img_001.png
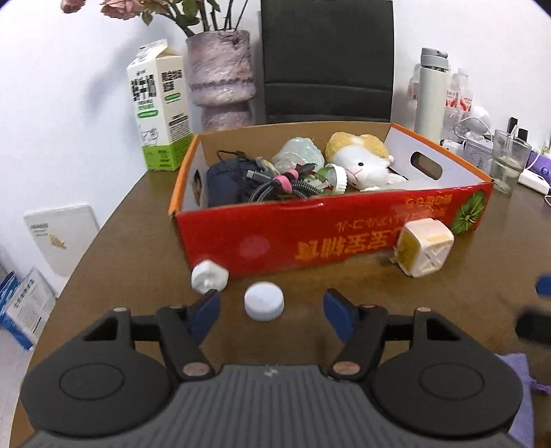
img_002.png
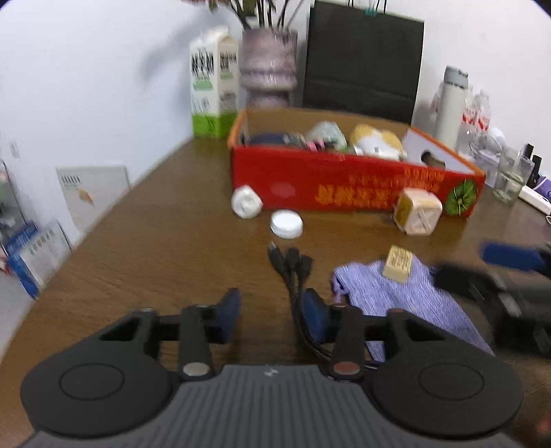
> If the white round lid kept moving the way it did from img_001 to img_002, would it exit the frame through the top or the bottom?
the top
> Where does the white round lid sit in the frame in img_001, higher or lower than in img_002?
lower
